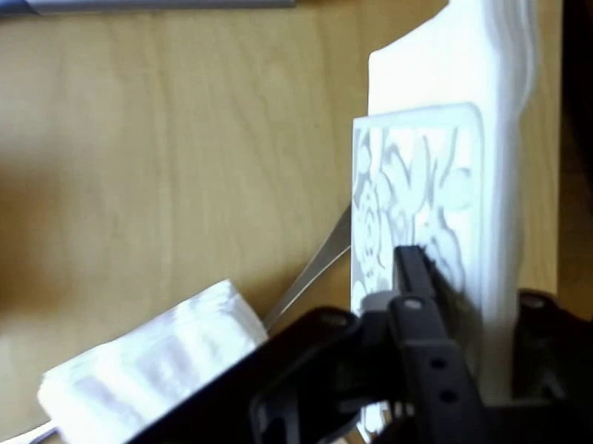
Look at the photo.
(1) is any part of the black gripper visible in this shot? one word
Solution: Yes
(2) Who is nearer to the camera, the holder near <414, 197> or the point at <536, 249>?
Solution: the holder near <414, 197>
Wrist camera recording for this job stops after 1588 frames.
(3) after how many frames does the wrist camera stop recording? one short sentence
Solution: It stops after 1588 frames.
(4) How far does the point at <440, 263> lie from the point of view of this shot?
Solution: about 0.144 m
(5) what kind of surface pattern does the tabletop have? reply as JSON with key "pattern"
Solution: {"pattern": "wood grain"}
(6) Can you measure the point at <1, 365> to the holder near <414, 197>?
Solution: about 0.366 m
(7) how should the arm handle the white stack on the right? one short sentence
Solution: Grip it gently and keep it upright so the thin white layers don't crumple or slide out.
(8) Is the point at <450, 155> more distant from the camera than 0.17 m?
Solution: no
